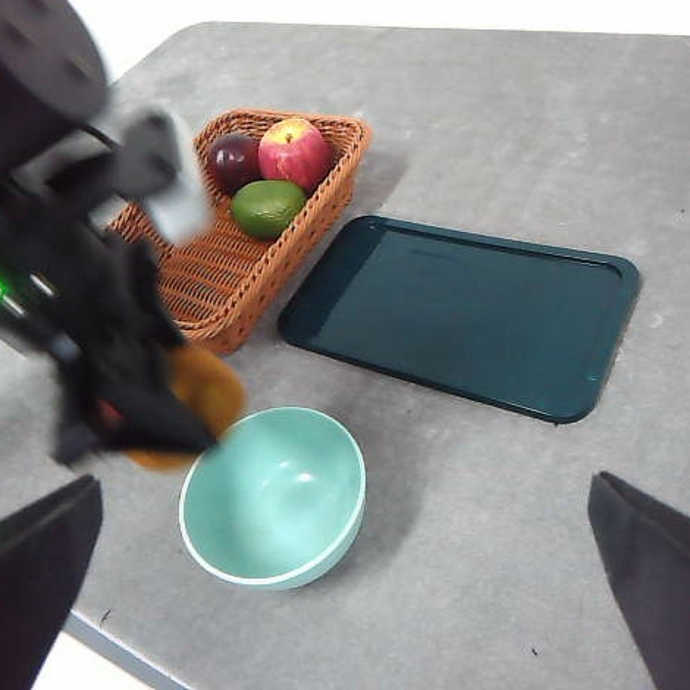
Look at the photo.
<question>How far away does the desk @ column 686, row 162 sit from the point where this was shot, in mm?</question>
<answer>The desk @ column 686, row 162 has a depth from the camera of 596 mm.</answer>
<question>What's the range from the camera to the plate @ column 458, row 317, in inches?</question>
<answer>From the viewpoint of this photo, the plate @ column 458, row 317 is 21.0 in away.</answer>
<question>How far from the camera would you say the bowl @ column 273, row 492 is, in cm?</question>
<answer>Seen from the camera, the bowl @ column 273, row 492 lies at a depth of 46.4 cm.</answer>
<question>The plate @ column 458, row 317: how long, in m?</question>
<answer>The length of the plate @ column 458, row 317 is about 0.268 m.</answer>
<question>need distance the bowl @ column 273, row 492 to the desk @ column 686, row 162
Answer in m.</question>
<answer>The distance of the bowl @ column 273, row 492 from the desk @ column 686, row 162 is about 0.463 m.</answer>
